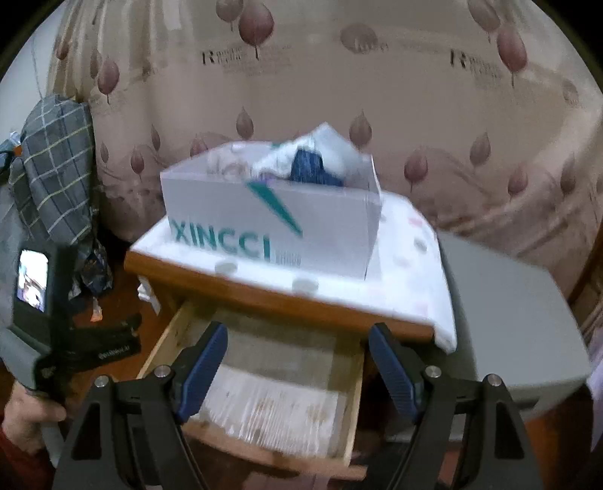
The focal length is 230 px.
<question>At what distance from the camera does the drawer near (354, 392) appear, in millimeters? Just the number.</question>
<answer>318</answer>
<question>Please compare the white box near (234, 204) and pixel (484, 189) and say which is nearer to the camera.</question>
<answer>white box near (234, 204)</answer>
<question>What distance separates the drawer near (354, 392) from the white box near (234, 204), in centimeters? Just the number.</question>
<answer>32.7</answer>
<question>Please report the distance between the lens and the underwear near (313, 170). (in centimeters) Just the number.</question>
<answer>30.1</answer>
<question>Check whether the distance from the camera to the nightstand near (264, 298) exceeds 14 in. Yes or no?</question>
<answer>No.</answer>
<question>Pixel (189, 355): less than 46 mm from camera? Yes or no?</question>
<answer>No.</answer>
